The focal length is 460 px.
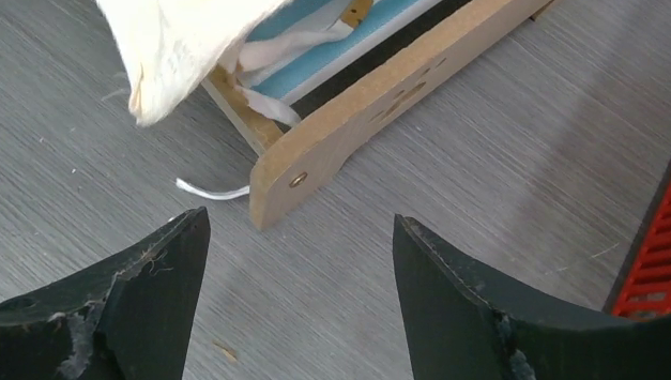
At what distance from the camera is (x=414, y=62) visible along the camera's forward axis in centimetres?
22.2

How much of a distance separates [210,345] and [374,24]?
0.237 meters

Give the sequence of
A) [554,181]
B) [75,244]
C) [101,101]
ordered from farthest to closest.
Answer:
1. [554,181]
2. [101,101]
3. [75,244]

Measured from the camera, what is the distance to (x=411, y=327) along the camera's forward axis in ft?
0.412

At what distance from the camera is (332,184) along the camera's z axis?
356 millimetres

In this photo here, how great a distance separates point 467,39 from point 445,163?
0.146 m

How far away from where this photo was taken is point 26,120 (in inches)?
12.80

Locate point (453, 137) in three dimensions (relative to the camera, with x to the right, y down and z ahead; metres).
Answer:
(0.096, -0.044, 0.386)

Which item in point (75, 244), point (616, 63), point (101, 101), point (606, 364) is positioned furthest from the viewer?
point (616, 63)

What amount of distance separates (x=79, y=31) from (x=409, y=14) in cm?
25.7

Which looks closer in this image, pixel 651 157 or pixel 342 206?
pixel 342 206

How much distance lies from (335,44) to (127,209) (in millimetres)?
186

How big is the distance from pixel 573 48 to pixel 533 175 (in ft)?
0.445

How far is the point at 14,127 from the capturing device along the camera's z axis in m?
0.322

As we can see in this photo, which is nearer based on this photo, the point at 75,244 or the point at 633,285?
the point at 75,244

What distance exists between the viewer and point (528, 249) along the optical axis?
1.224ft

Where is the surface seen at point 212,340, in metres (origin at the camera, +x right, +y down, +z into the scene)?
(-0.084, 0.102, 0.314)

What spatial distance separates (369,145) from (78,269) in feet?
0.757

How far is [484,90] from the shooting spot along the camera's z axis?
0.402m

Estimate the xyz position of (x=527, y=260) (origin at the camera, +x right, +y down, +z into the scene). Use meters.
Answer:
(0.148, 0.054, 0.371)

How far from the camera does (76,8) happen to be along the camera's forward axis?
1.159 ft

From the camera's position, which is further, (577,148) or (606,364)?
(577,148)

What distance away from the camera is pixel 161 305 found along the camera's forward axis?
4.05 inches
